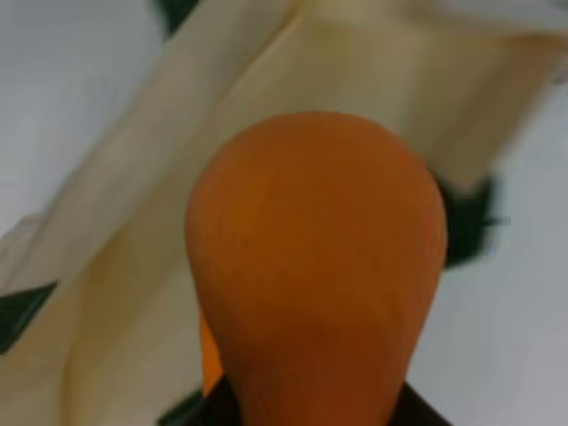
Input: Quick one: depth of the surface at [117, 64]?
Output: 42.3 cm
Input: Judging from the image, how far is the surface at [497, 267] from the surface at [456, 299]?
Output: 2.9 cm
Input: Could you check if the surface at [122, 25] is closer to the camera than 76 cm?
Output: yes
